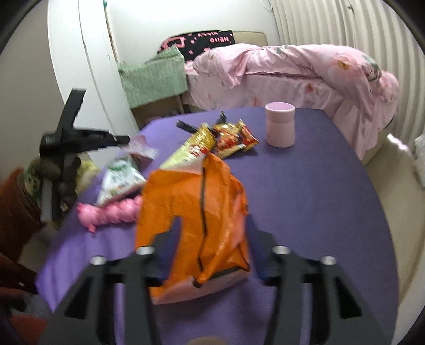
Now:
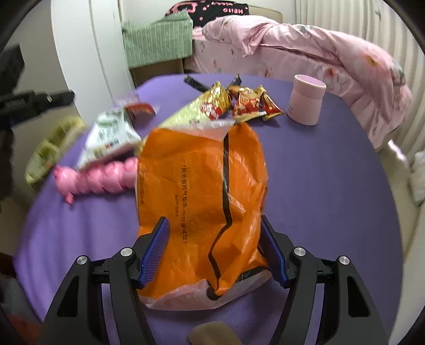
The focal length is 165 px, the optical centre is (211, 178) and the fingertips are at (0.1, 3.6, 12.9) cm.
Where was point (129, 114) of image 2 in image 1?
[135, 159]
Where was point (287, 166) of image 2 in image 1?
[261, 188]
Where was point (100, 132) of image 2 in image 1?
[112, 175]
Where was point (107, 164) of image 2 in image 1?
[120, 201]
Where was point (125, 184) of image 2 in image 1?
[136, 215]
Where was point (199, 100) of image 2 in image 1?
[188, 143]
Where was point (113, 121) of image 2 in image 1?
[122, 166]
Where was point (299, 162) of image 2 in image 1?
[273, 182]
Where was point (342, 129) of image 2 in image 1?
[320, 142]
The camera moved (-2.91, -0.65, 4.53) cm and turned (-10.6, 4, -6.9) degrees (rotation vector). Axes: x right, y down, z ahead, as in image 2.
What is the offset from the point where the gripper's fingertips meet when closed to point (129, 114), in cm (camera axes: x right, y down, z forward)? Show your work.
Match in image 1: (135, 159)
Lens distortion: too large to triangulate
Estimated depth ≈ 22.0 cm
Right of the camera ≈ -12.8 cm
Down from the camera ≈ -10.1 cm
From the fingertips = (right, down, depth) − fingertips = (-12.8, -10.1, 22.0) − (0.1, 3.6, 12.9) = (-12.9, -13.7, 9.1) cm
Would closing now pinch that exact spot? no
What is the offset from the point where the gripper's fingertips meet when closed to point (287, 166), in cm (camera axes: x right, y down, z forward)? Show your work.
Match in image 1: (261, 188)
Lens distortion: too large to triangulate
Estimated depth ≈ 16.2 cm
Right of the camera ≈ 8.0 cm
Down from the camera ≈ -1.3 cm
From the fingertips = (right, down, depth) − fingertips = (8.0, -1.3, 16.2) − (0.1, 3.6, 12.9) = (7.9, -4.9, 3.3) cm
Would closing now pinch that exact spot? no
